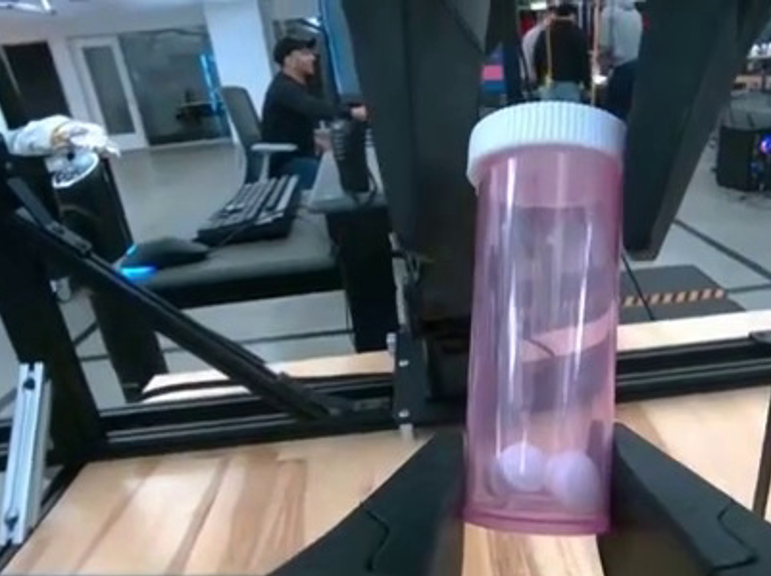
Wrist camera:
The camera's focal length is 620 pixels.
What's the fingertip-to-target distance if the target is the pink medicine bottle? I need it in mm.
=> 28 millimeters
